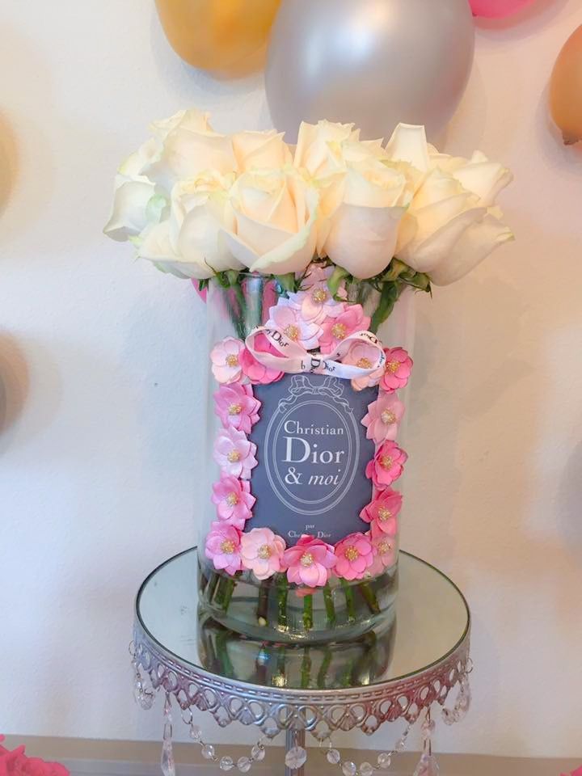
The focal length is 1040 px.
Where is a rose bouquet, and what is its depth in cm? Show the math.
Position in the image: (303, 345)
Endpoints: (303, 636), (307, 127)
Span in pixels = √((307 - 303)² + (636 - 127)²) = 509 px
Real span ≈ 34.8 cm
Distance from the camera = focal length · real span / span in pixels = 1040 · 34.8 / 509 = 71.1 cm
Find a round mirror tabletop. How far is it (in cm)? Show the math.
Position in the image: (305, 667)
Endpoints: (135, 638), (467, 643)
Span in pixels = √((467 - 135)² + (643 - 638)²) = 332 px
Real span ≈ 23.4 cm
Distance from the camera = focal length · real span / span in pixels = 1040 · 23.4 / 332 = 73.3 cm
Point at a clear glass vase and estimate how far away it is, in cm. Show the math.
Position in the image: (279, 478)
Endpoints: (276, 280), (298, 643)
Span in pixels = √((298 - 276)² + (643 - 280)²) = 364 px
Real span ≈ 25.3 cm
Distance from the camera = focal length · real span / span in pixels = 1040 · 25.3 / 364 = 72.3 cm
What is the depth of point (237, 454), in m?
0.72
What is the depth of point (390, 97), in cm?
78.5
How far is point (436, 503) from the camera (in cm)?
96.6
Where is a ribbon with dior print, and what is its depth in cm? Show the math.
Position in the image: (316, 360)
Endpoints: (246, 347), (384, 361)
Span in pixels = √((384 - 246)² + (361 - 347)²) = 139 px
Real span ≈ 9.3 cm
Distance from the camera = focal length · real span / span in pixels = 1040 · 9.3 / 139 = 69.6 cm
